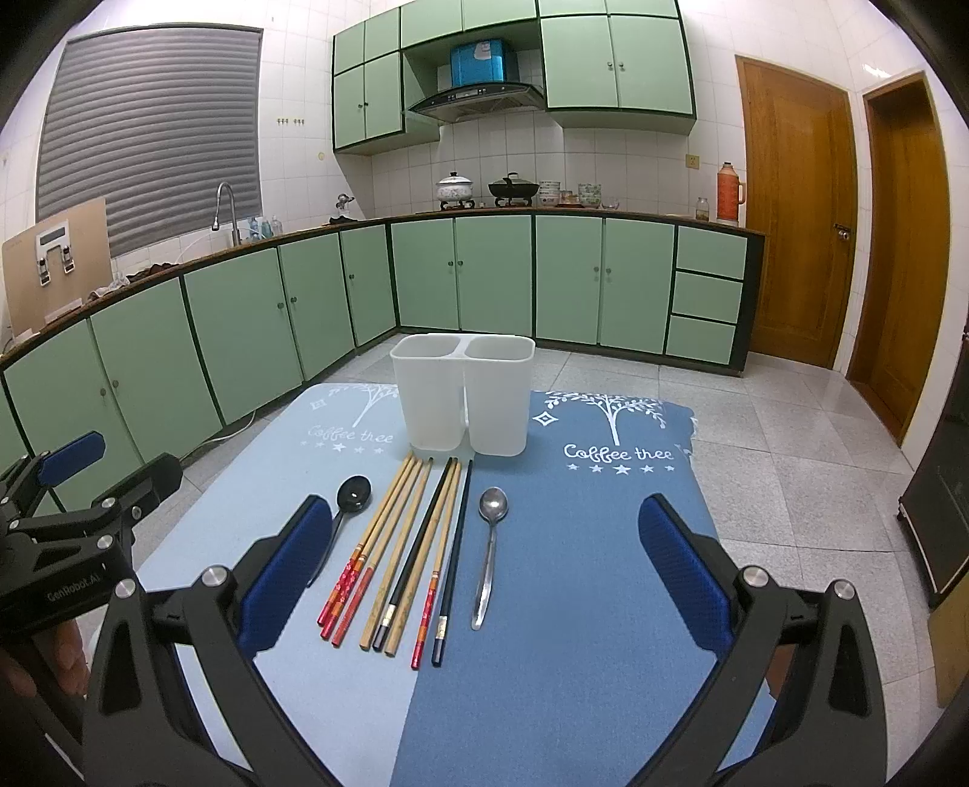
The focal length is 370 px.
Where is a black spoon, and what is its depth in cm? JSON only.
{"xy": [355, 490], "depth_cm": 35.6}
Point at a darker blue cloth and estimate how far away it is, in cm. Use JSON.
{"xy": [583, 665], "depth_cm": 20.1}
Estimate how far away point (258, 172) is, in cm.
160.9
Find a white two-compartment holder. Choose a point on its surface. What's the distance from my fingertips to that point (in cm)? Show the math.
Where the fingertips would meet: pixel (489, 498), depth ≈ 12.9 cm
White two-compartment holder: pixel (442, 373), depth ≈ 37.7 cm
Ahead = object depth - fingertip depth = 37.7 - 12.9 = 24.8 cm
Right of the fingertips ≈ -4.6 cm
Down from the fingertips ≈ -6.0 cm
Straight-line distance = √(ahead² + right² + down²) = √(24.8² + (-4.6)² + (-6.0)²) = 25.9 cm
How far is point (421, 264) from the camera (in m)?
2.135
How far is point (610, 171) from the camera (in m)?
1.886
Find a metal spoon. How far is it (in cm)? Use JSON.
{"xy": [492, 507], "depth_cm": 34.3}
